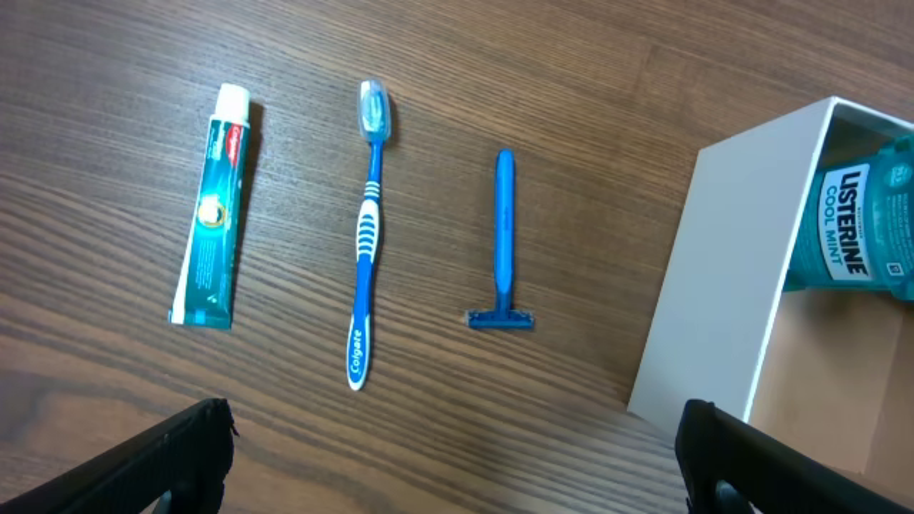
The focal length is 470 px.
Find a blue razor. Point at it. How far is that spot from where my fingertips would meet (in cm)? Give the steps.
Where the fingertips would meet: at (452, 422), depth ≈ 9.5 cm
Blue razor: at (501, 244), depth ≈ 29.0 cm
Ahead = object depth − fingertip depth = 29.0 − 9.5 = 19.5 cm
Right of the fingertips ≈ 2.9 cm
Down from the fingertips ≈ -4.2 cm
Total distance = √(ahead² + right² + down²) = √(19.5² + 2.9² + (-4.2)²) = 20.2 cm
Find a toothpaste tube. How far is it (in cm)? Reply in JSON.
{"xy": [214, 207], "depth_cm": 26.9}
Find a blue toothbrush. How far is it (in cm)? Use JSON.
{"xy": [369, 234], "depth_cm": 28.2}
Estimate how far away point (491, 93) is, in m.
0.305
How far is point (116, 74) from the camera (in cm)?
28.1
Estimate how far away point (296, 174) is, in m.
0.290
